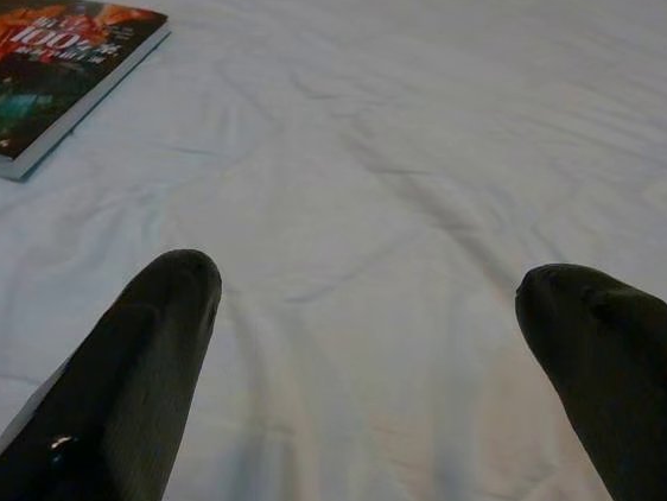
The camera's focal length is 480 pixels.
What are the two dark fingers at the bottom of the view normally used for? They are normally used for gripping and picking up objects.
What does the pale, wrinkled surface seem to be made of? It seems to be made of soft fabric, like a sheet.
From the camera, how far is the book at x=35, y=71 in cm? 30.2
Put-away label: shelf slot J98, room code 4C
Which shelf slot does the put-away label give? Shelf slot J98
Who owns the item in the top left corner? Can't tell from the photo.
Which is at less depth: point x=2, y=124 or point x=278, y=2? point x=2, y=124
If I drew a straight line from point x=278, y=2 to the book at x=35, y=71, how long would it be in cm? 21.7
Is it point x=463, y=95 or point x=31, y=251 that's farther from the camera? point x=463, y=95
